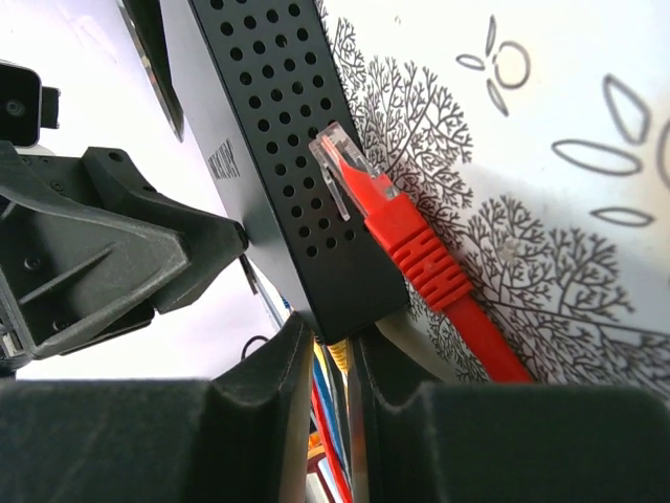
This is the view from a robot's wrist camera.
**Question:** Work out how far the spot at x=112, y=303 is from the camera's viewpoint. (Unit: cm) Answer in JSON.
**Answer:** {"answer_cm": 16.1}

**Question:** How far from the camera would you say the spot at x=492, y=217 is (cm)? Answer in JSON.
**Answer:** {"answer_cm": 6.4}

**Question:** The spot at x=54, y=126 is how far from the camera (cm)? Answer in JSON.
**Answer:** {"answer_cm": 23.5}

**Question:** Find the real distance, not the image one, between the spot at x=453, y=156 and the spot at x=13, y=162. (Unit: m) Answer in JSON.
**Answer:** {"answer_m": 0.198}

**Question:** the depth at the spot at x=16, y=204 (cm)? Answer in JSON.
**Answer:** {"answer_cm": 17.1}

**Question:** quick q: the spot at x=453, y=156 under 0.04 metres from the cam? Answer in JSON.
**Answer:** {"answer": false}

